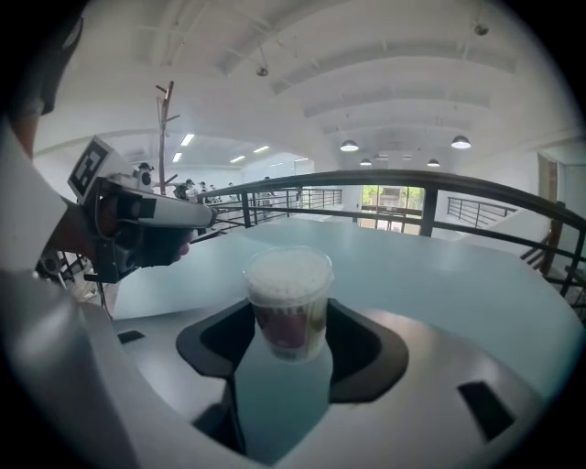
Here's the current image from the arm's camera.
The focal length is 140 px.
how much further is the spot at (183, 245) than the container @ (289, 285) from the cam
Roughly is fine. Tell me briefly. Looks like 74 millimetres.
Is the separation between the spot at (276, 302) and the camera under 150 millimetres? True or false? true
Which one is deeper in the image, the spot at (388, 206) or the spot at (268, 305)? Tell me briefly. the spot at (388, 206)
